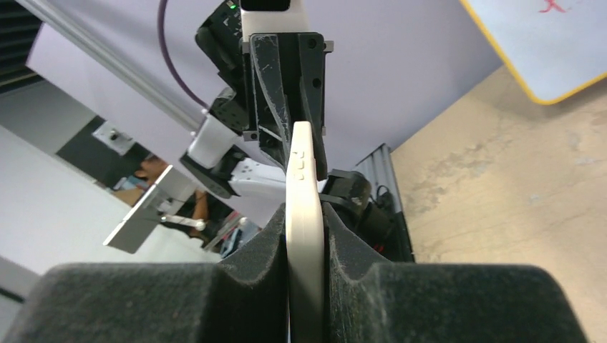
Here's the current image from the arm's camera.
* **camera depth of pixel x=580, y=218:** 33 cm.
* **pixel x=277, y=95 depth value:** 24 cm.
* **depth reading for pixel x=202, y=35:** 32 cm.
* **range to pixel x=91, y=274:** 3 cm.
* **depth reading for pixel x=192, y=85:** 75 cm.
